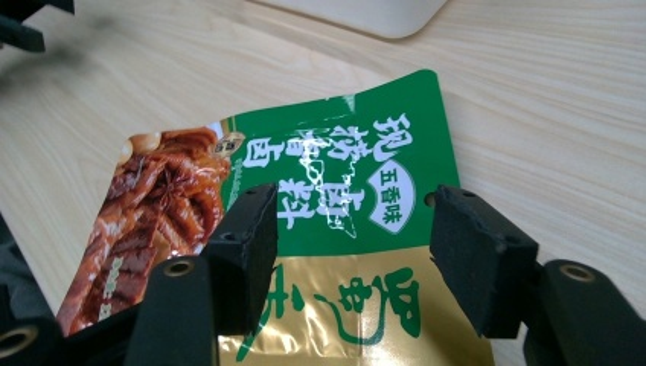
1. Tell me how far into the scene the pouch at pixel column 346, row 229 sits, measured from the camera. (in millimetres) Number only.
168
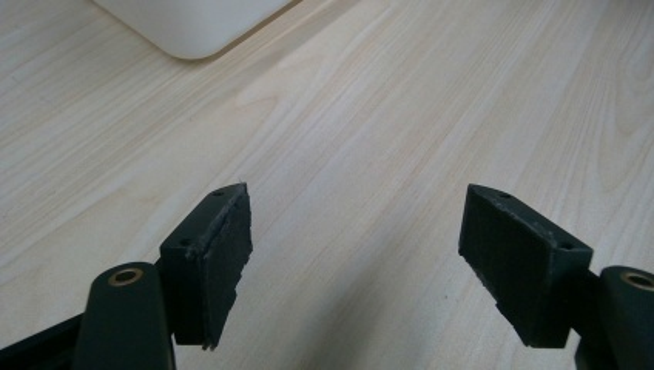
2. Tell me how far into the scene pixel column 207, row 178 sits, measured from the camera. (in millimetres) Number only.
161
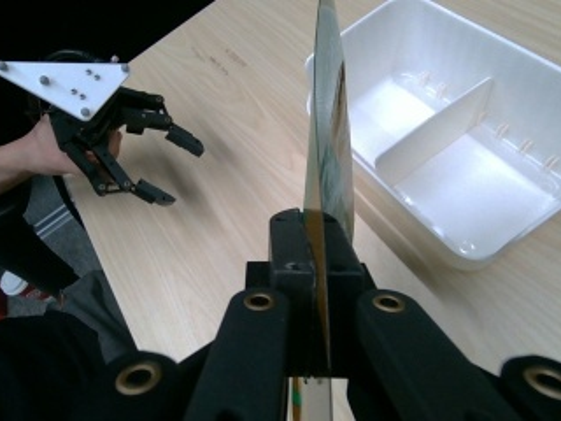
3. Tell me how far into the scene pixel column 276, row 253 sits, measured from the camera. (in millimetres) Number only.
88
